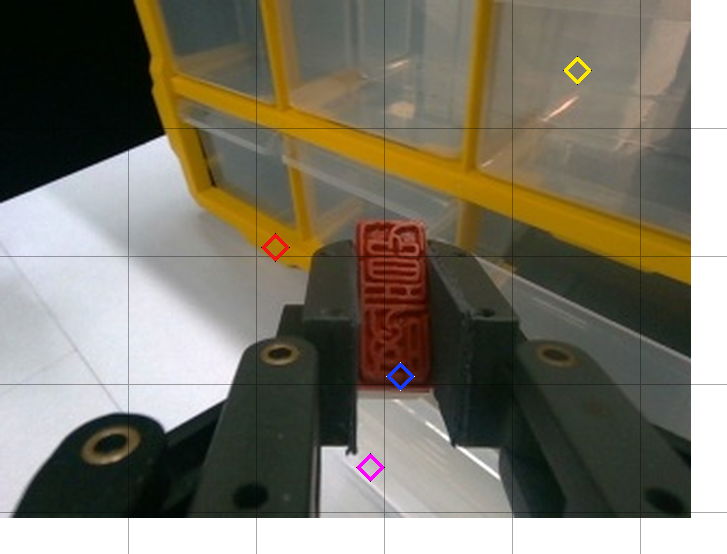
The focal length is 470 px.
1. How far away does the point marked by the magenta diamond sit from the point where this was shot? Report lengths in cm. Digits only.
23.1
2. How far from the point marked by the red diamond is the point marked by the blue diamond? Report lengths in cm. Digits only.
26.4
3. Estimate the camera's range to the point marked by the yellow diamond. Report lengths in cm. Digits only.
15.9
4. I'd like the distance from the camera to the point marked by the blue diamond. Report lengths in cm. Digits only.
8.9
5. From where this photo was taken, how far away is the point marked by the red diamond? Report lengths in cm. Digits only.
34.5
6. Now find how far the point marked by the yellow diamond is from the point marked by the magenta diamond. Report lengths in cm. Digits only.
19.4
